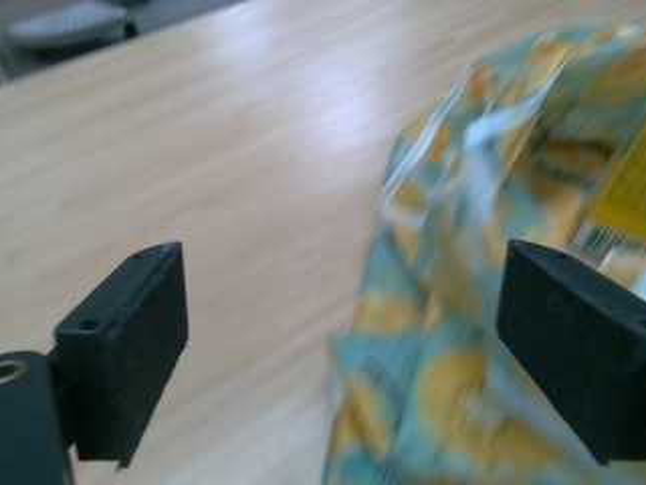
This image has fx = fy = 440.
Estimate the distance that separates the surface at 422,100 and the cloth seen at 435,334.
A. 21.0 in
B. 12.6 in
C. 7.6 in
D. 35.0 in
C

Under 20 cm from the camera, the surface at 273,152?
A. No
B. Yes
A

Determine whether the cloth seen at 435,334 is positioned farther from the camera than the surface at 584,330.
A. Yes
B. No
A

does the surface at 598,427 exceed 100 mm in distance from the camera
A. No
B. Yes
A

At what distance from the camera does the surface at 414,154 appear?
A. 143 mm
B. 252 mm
B

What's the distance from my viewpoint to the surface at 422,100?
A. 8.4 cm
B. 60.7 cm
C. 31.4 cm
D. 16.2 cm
C

